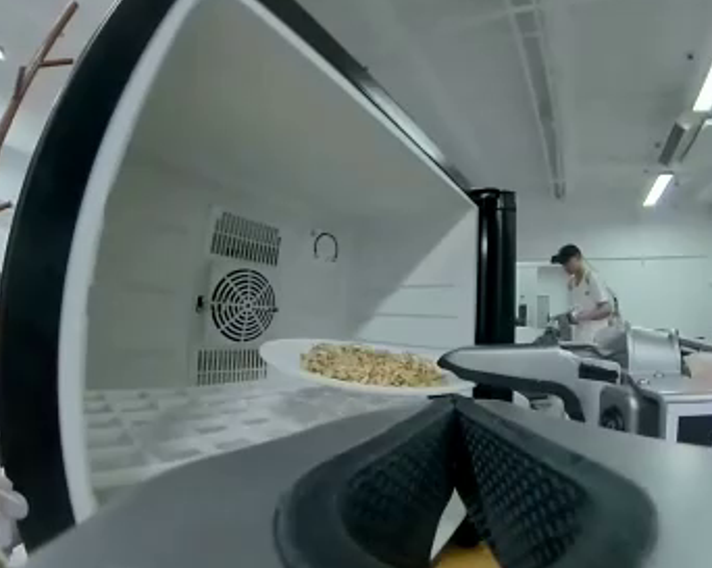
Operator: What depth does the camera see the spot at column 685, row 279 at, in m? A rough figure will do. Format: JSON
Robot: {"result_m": 3.3}
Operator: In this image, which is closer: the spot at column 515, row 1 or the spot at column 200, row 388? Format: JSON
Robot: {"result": "spot at column 200, row 388"}
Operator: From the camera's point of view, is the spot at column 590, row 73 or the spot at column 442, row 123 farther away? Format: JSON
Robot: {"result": "spot at column 442, row 123"}
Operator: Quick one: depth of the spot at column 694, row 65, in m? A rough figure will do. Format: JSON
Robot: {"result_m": 1.3}
